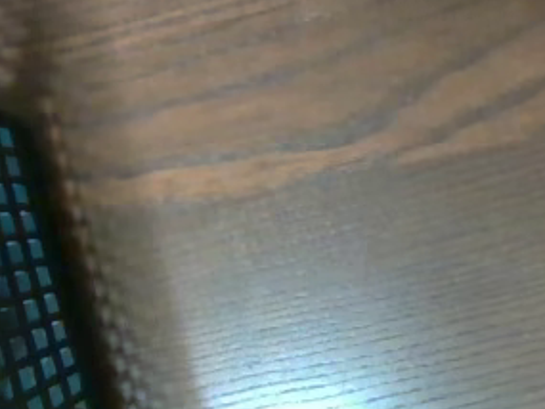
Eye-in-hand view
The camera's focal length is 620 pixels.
the spot at column 396, row 320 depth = 0.27m
the spot at column 150, row 218 to the spot at column 117, row 14 straight line = 0.09m
the spot at column 117, row 14 range from camera = 0.30m
the spot at column 150, row 218 camera distance = 0.30m
the spot at column 278, row 35 distance from the spot at column 251, row 333 = 0.14m
